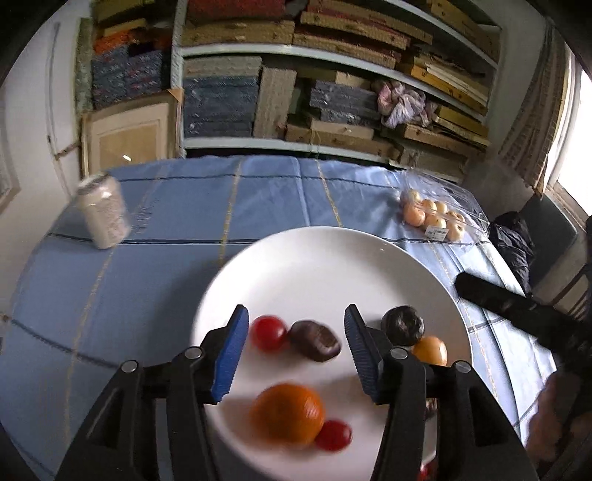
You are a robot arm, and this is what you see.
What depth does the camera see the dark purple fruit at (315, 340) at? A rough figure will do.
6 in

I want the one farther from the camera, the white plate at (333, 255) or the large orange at (287, 413).
the white plate

What depth does the camera see the red tomato at (269, 332) at? A rough figure will do.
6 in

Estimate the camera's range to the small orange fruit at (430, 350). A rough figure will do.
6 in

Please tell me the depth of the white can at (104, 211) as seen from the camera. A rough figure will do.
8 in

Looking at this photo, what's the depth of the spot at (144, 145)? A rough figure will do.
34 in

How much farther from the camera is the spot at (425, 175) than the spot at (271, 359)? A rough figure will do.
7 in

